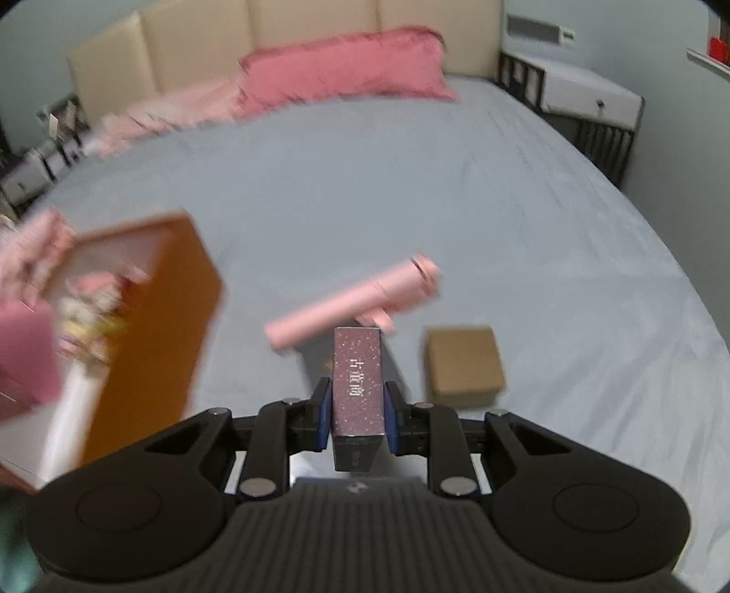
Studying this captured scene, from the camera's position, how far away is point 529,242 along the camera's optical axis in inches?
16.12

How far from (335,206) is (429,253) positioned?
0.169 m

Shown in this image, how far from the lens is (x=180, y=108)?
92.2cm

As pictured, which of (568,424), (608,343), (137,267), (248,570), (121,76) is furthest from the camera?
(121,76)

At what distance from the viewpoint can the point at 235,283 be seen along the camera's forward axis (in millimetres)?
398

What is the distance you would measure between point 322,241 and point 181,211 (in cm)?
30.1

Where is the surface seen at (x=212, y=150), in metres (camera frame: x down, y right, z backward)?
(-0.380, -0.358, -0.701)

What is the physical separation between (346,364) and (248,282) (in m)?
0.290

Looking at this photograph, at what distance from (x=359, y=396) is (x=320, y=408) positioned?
0.109ft

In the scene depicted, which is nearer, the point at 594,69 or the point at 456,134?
the point at 456,134

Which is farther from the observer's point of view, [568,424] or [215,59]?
[215,59]

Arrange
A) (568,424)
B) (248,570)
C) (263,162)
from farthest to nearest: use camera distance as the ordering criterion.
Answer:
(263,162), (568,424), (248,570)

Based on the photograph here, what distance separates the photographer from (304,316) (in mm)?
319

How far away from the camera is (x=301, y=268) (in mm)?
405

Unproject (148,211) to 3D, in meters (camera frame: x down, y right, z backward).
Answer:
(-0.190, -0.418, -0.555)

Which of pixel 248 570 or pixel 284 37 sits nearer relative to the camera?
pixel 248 570

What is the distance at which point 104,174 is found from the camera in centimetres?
75.8

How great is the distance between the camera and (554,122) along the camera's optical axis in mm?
940

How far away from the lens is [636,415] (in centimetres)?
24.0

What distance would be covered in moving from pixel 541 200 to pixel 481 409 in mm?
379

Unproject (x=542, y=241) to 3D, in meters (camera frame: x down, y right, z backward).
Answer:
(-0.090, 0.246, -0.409)

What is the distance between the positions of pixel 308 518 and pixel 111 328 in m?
0.355

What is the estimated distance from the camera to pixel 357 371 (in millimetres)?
142
